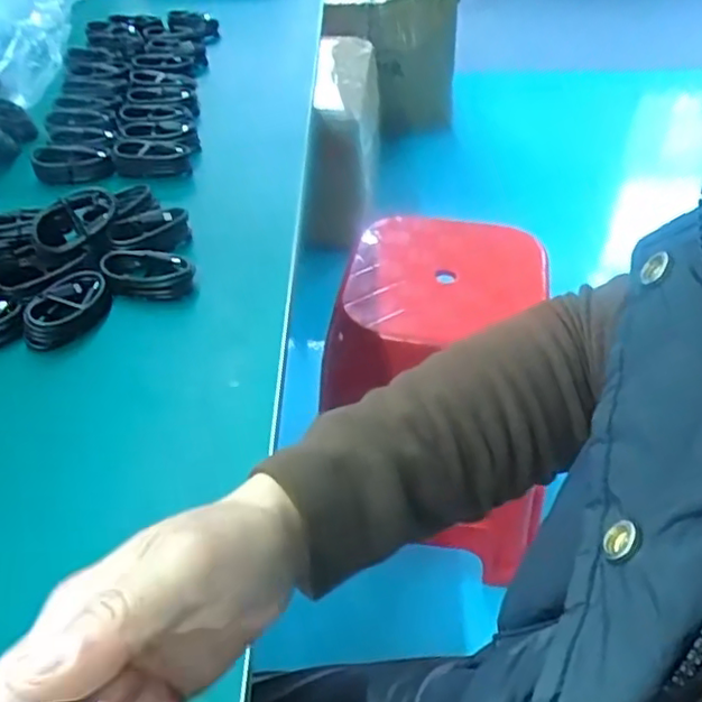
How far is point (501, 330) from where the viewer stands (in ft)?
1.184

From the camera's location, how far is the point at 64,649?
18.6 centimetres

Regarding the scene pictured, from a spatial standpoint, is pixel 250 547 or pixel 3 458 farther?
pixel 3 458

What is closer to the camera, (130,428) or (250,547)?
(250,547)

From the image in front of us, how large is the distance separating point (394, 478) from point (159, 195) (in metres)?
0.431

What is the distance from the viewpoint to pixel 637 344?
200 mm

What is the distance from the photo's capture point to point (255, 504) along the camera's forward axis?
0.253 meters

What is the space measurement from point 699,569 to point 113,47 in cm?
85.4

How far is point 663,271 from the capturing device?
0.202 meters

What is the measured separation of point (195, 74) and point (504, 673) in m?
0.753

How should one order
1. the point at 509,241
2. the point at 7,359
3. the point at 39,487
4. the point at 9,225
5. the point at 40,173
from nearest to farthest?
the point at 39,487 < the point at 7,359 < the point at 9,225 < the point at 40,173 < the point at 509,241

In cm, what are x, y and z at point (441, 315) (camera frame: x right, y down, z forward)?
(12.1, -4.7, 93.8)

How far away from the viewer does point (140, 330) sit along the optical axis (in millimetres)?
511

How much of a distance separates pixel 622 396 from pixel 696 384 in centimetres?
2.2

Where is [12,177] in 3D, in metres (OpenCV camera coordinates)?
(-0.317, -0.163, 0.656)

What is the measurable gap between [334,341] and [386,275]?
0.389 ft

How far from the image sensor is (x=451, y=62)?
2285 millimetres

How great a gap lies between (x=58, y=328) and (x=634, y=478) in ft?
1.378

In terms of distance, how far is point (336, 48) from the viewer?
1.712 m

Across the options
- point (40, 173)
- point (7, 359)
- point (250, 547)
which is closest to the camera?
point (250, 547)

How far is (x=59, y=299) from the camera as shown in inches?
20.29

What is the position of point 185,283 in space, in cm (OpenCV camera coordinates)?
(-12.8, -5.2, 54.1)

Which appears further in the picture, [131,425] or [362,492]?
[131,425]
